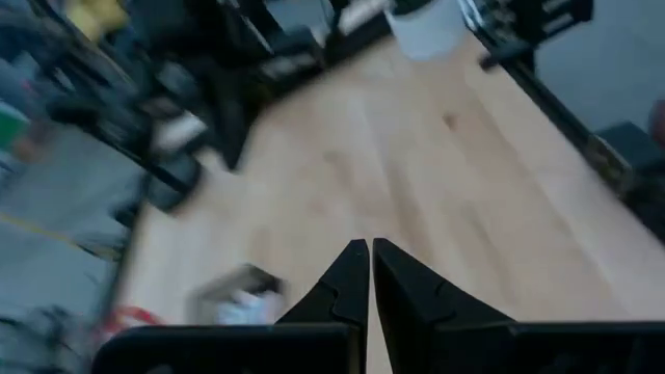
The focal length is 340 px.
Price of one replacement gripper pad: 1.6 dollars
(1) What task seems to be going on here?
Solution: You seem to be working at a tabletop with your gripper over it, but the exact task isn't clear.
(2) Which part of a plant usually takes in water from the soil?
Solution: The roots
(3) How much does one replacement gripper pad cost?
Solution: One replacement gripper pad costs 1.6 dollars.
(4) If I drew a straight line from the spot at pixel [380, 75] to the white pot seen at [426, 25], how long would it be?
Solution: Roughly 4.1 inches.
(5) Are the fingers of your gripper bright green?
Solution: No, they're black
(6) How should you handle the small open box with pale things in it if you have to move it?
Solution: Keep it level so nothing spills
